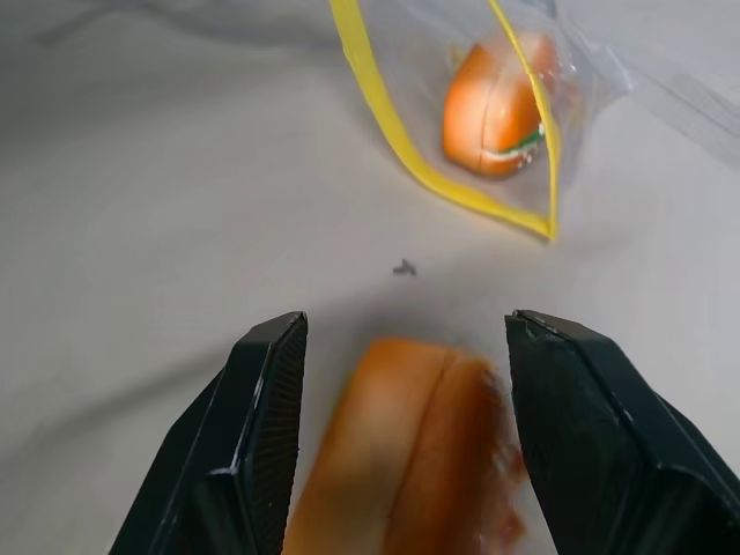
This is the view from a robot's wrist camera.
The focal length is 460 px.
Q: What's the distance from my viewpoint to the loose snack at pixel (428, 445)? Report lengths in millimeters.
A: 102 millimeters
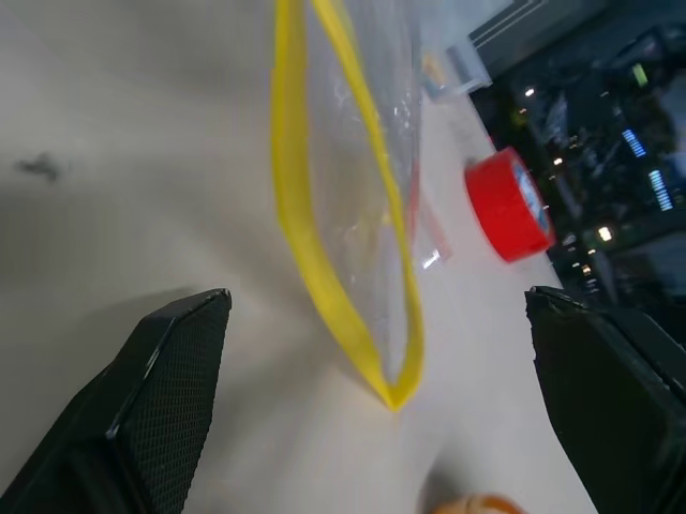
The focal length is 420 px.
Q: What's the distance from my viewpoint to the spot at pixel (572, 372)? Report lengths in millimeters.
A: 78 millimeters
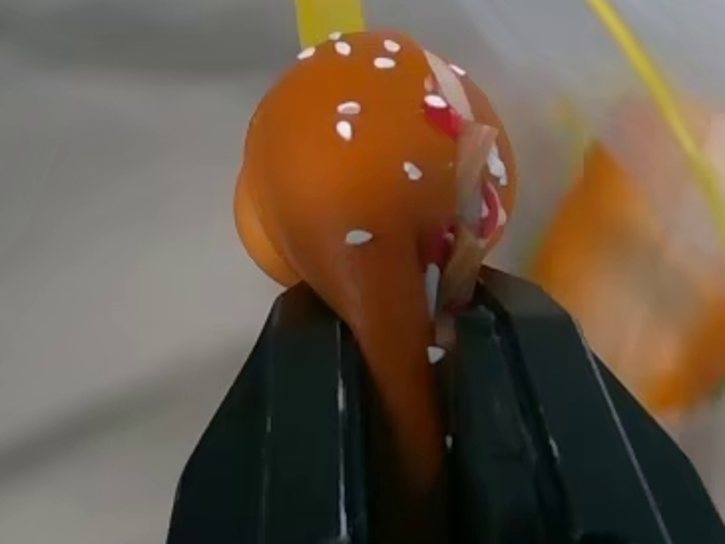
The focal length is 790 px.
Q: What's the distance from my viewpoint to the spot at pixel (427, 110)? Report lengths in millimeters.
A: 76 millimeters
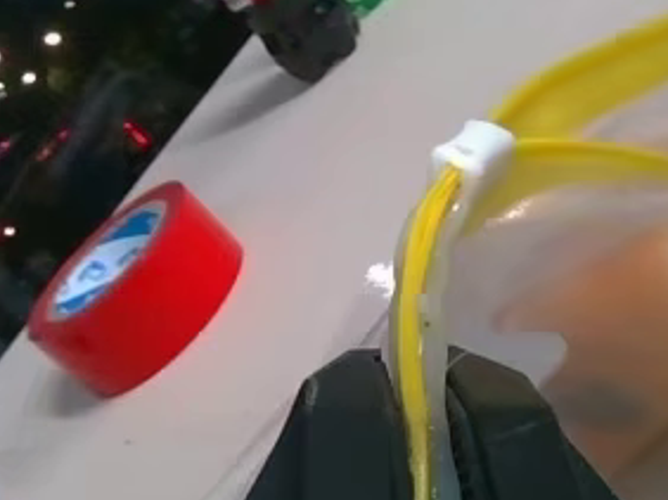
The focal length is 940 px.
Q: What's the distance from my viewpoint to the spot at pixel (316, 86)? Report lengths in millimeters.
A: 582 millimeters
